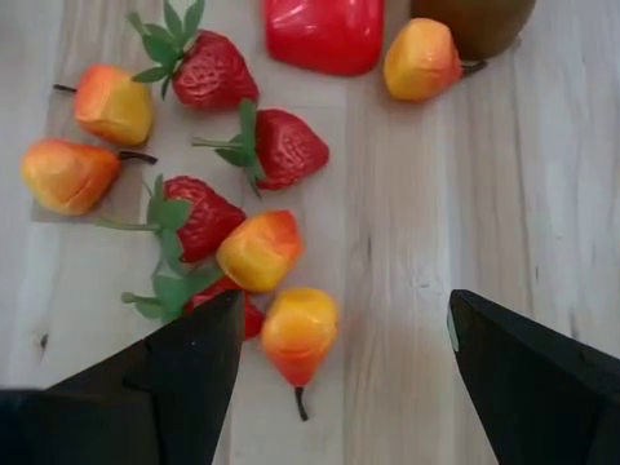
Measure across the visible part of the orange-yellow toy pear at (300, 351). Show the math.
Real size ≈ 2.3 cm
Edges: (261, 337), (323, 359)
Size in the image = √((323 − 261)² + (359 − 337)²) = 66 px
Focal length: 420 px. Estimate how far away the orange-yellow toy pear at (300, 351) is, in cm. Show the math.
Depth = focal length × real size / size in the image = 420 × 2.3 / 66 = 14.6 cm
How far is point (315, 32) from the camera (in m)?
0.175
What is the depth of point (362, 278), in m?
0.173
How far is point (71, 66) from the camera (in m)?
0.190
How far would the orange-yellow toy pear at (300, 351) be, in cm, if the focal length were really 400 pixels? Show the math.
Depth = focal length × real size / size in the image = 400 × 2.3 / 66 = 13.9 cm
